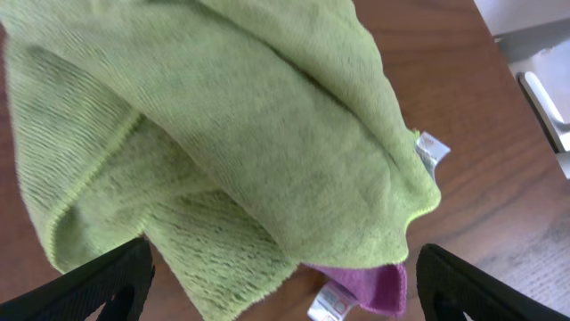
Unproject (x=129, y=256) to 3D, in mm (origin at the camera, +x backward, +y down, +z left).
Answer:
(-84, 28, 45)

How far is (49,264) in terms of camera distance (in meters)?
0.168

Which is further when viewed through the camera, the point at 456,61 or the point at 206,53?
the point at 456,61

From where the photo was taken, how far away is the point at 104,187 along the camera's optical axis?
13.3 centimetres

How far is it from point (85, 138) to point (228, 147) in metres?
0.068

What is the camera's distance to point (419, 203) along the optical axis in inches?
7.35

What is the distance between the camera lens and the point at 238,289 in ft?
0.467

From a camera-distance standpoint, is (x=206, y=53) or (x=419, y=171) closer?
(x=206, y=53)

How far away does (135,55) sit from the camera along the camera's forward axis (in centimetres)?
12.3

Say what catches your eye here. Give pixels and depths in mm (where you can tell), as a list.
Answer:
- cloth [223,117]: 125 mm
- table [463,205]: 238 mm
- small white tag [429,147]

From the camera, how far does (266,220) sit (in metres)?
0.130

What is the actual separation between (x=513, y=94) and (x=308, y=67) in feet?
0.803

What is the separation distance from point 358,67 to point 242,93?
0.075 m

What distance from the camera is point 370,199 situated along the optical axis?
0.509ft

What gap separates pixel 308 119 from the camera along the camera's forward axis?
0.145m

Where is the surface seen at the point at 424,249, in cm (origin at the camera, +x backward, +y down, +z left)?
(-9.0, 2.8, -4.4)

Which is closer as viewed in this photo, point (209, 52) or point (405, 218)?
point (209, 52)

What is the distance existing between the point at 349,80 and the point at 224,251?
0.369 feet
